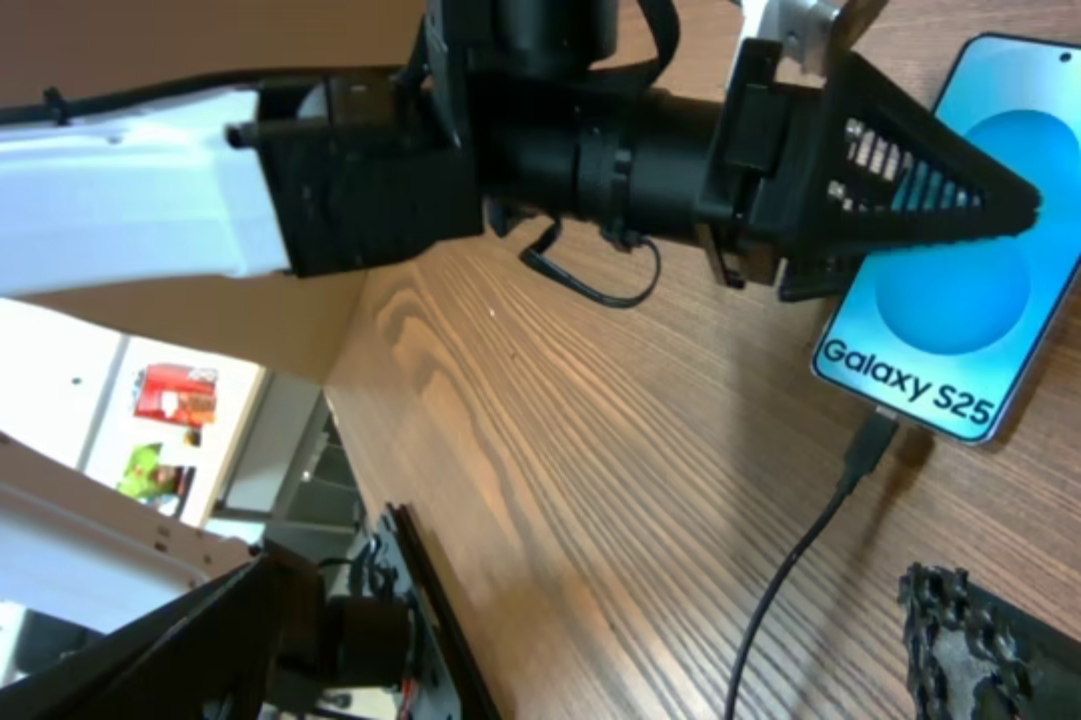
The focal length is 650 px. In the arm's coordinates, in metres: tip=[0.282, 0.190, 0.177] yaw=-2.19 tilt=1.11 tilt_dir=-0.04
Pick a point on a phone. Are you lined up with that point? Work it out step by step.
Phone: at (929, 343)
Where the gripper would land if lowered vertically: (1031, 626)
Offset right in the picture ~ -0.008 m
Offset up in the picture ~ 0.103 m
Picture right, in the arm's axes = (cos(yaw), sin(yaw)) = (cos(-2.19), sin(-2.19)) = (-0.580, -0.814)
Picture up, in the arm's axes = (-sin(yaw), cos(yaw)) = (0.814, -0.580)
Move = offset right * picture right + offset up * picture up = -0.008 * (-0.580, -0.814) + 0.103 * (0.814, -0.580) = (0.088, -0.053) m
New position = tip + move = (0.282, 0.190) + (0.088, -0.053) = (0.370, 0.137) m
Distance to move = sqrt(0.088**2 + (-0.053)**2) = 0.103 m
Lined up (within 0.02 m)? 0.103 >= 0.02, so no
